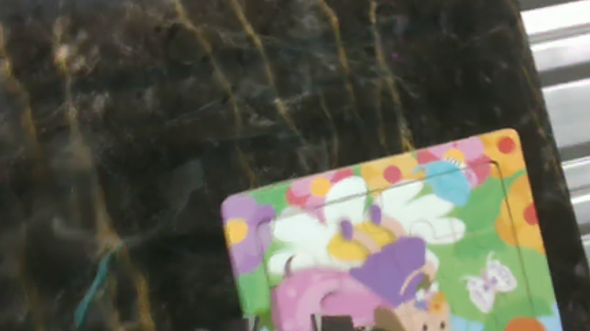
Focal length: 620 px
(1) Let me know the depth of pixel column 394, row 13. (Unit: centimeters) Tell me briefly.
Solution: Close to 30.2 centimeters.
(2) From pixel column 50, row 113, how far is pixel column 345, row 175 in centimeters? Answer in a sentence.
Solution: The distance is about 13.9 centimeters.
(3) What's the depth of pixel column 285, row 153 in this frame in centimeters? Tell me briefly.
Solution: About 29.5 centimeters.
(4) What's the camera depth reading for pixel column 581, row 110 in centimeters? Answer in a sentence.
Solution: Its depth is about 31.6 centimeters.
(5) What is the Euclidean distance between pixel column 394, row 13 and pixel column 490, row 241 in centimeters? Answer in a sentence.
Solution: They're about 12.0 centimeters apart.
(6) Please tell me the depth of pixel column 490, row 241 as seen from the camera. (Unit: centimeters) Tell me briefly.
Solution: Roughly 30.2 centimeters.
